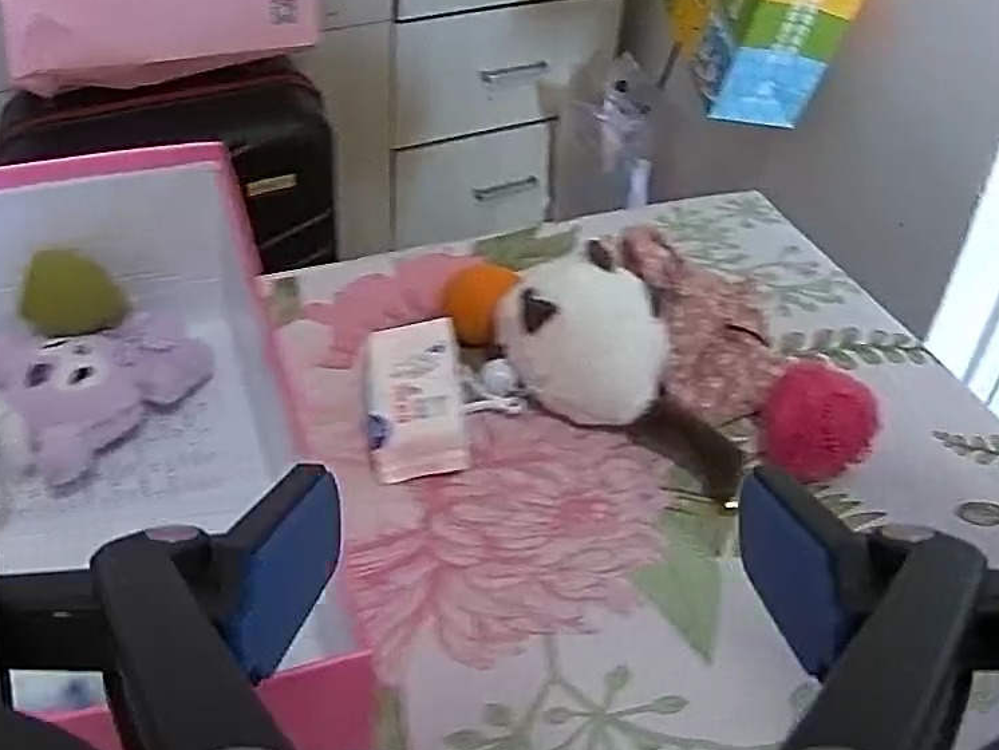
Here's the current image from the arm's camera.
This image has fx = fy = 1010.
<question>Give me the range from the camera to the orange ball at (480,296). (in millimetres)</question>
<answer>509 millimetres</answer>
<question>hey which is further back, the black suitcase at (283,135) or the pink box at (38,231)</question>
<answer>the black suitcase</answer>
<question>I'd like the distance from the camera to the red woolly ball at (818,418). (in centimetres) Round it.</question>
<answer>45 centimetres</answer>
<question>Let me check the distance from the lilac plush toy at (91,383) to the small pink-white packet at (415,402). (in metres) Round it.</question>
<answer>0.15 metres</answer>
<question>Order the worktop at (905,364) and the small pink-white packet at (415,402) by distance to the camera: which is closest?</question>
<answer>the small pink-white packet</answer>
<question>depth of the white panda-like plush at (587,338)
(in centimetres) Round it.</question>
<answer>46 centimetres</answer>
